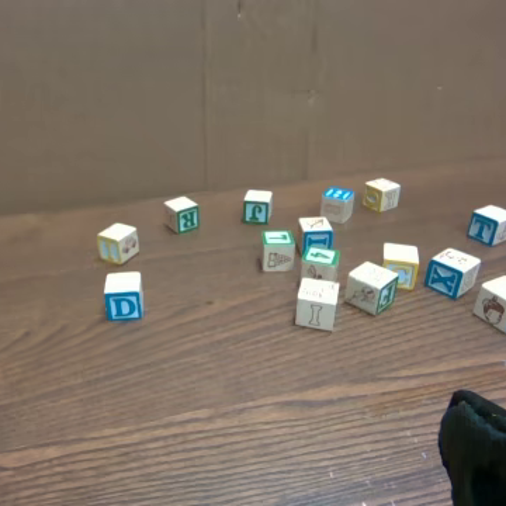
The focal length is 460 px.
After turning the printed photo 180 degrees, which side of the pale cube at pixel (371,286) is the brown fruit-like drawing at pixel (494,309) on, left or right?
left
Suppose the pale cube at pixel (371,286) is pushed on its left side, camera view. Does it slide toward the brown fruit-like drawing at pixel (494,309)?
yes
